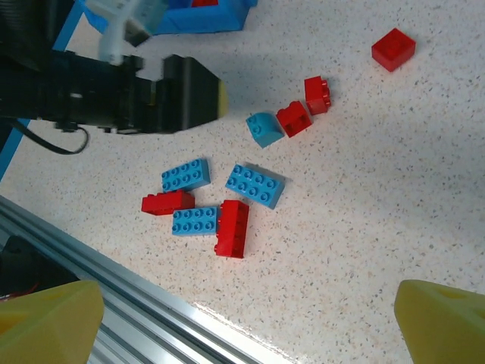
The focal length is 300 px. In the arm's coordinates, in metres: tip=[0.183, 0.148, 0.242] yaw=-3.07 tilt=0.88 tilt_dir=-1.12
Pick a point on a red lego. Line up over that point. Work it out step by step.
Red lego: pixel (396, 47)
Spot straight below the gripper: (342, 290)
Offset right in the image: about 0.088 m
Offset up in the image: about 0.246 m
Image right, in the arm's axes = (cos(yaw), sin(yaw)) = (cos(-3.07), sin(-3.07)) = (-0.997, -0.072)
Image up, in the arm's axes = (-sin(yaw), cos(yaw)) = (0.072, -0.997)
Move = offset right * image right + offset up * image up = 0.088 * (-0.997, -0.072) + 0.246 * (0.072, -0.997) = (-0.070, -0.252) m
Goal = tip + move = (0.183, 0.148) + (-0.070, -0.252) = (0.113, -0.104) m
Distance to move = sqrt((-0.070)^2 + (-0.252)^2) = 0.262 m
Already lined up (within 0.02 m)? 0.262 >= 0.02, so no
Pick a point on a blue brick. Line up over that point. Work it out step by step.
Blue brick: pixel (250, 183)
Spot straight below the gripper: (342, 290)
Offset right in the image: about -0.089 m
Offset up in the image: about 0.120 m
Image right, in the arm's axes = (cos(yaw), sin(yaw)) = (cos(-3.07), sin(-3.07)) = (-0.997, -0.072)
Image up, in the arm's axes = (-sin(yaw), cos(yaw)) = (0.072, -0.997)
Move = offset right * image right + offset up * image up = -0.089 * (-0.997, -0.072) + 0.120 * (0.072, -0.997) = (0.097, -0.113) m
Goal = tip + move = (0.183, 0.148) + (0.097, -0.113) = (0.280, 0.035) m
Distance to move = sqrt(0.097^2 + (-0.113)^2) = 0.149 m
Already lined up (within 0.02 m)? 0.149 >= 0.02, so no
